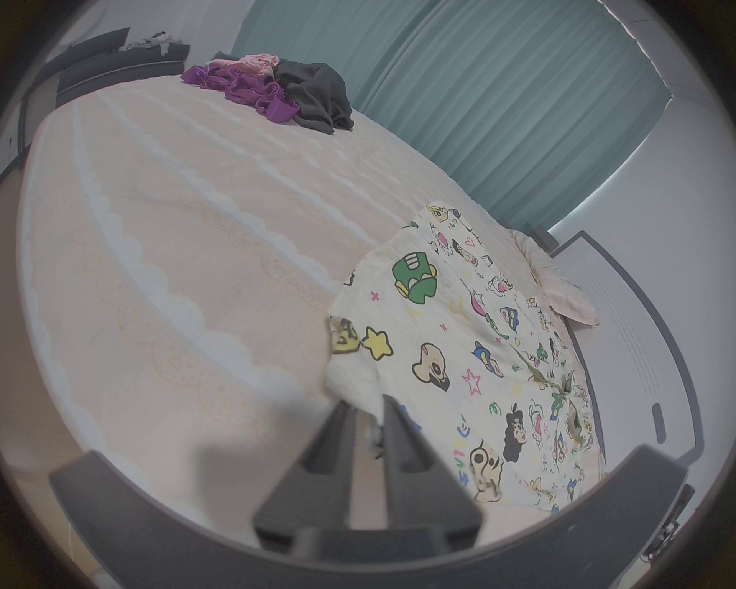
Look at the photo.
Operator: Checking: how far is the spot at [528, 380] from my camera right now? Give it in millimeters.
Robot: I'd say 202 millimeters.
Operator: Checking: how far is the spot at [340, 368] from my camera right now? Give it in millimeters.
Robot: I'd say 93 millimeters.
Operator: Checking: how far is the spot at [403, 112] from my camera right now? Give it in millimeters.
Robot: I'd say 1067 millimeters.
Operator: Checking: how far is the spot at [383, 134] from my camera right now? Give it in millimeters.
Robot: I'd say 746 millimeters.
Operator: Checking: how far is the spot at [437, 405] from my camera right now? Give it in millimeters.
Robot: I'd say 114 millimeters.
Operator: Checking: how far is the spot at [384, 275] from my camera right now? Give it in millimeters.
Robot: I'd say 164 millimeters.
